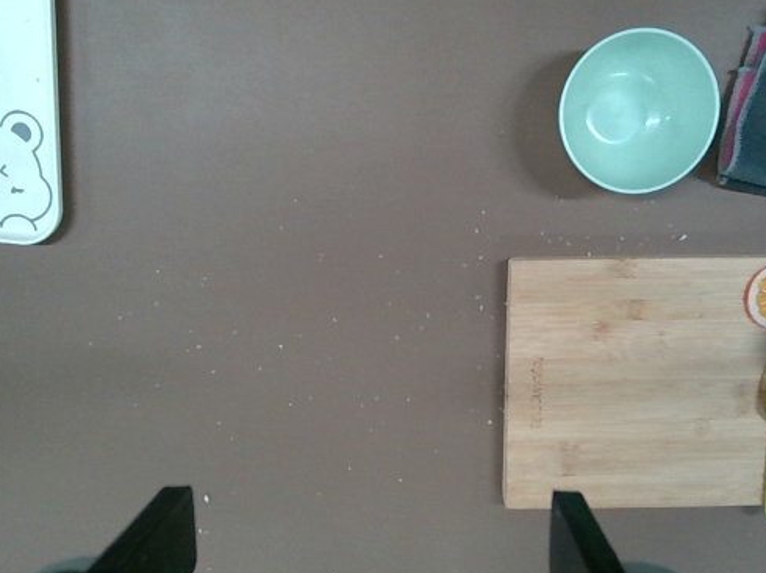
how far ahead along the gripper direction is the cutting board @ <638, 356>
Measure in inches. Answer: Around 14.2 in forward.
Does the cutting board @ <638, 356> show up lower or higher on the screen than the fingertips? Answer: The cutting board @ <638, 356> is higher in the photo.
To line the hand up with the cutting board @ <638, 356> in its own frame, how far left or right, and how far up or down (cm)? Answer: The in-plane displacement from the gripper axis to the cutting board @ <638, 356> amounts to 20.7 cm right and 4.5 cm down.
